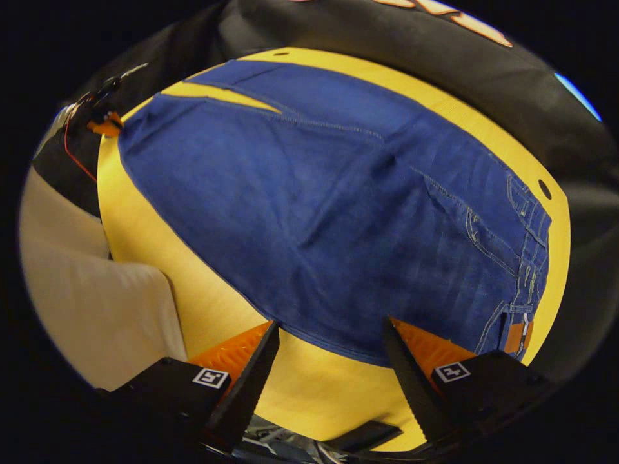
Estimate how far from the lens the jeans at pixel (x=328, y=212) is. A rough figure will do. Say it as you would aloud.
Nineteen centimetres.
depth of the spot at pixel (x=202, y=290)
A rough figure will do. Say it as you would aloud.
Nineteen centimetres.
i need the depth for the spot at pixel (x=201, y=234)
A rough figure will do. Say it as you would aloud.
Twenty centimetres.
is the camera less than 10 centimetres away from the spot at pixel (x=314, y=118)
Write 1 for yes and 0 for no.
0
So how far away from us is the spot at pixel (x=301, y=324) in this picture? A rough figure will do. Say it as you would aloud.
Sixteen centimetres.
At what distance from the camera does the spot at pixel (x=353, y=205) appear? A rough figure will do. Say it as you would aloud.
Nineteen centimetres.
